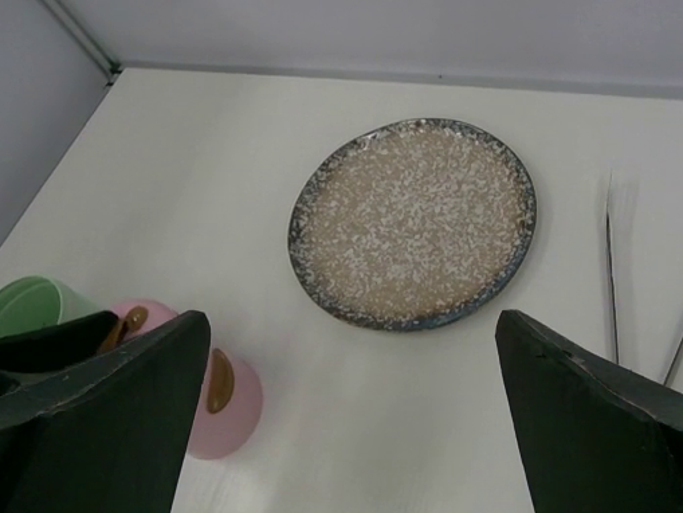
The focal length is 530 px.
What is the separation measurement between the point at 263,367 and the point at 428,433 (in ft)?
0.617

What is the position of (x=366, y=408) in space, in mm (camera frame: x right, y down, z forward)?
(25, 146, 507)

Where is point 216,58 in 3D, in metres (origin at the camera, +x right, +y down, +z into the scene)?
(-0.201, -0.320, 0.851)

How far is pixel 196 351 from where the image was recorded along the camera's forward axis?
0.140 m

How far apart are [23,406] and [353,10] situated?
2.220ft

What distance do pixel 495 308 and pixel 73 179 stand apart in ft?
2.171

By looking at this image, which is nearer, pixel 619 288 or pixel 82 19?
pixel 619 288

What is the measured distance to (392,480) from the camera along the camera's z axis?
1.540ft

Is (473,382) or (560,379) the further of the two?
(473,382)

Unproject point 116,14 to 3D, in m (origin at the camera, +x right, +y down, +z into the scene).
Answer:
(-0.362, -0.390, 0.849)

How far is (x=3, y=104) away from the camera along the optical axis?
0.832 metres

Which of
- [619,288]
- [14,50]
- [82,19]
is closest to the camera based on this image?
[619,288]

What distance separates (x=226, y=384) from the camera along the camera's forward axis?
494 mm

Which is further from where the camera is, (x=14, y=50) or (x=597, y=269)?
(x=14, y=50)

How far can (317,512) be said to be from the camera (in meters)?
0.476

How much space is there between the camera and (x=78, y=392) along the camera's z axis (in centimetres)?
8.9

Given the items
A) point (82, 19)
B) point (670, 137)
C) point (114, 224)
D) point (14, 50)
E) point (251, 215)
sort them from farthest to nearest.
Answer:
point (82, 19)
point (14, 50)
point (114, 224)
point (251, 215)
point (670, 137)

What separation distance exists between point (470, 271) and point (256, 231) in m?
0.270

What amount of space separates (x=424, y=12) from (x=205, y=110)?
0.359 metres

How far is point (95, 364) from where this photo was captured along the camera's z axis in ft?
0.337

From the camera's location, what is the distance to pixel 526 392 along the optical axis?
4.90 inches

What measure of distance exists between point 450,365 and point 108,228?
509 millimetres

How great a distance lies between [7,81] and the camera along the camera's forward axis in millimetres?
829
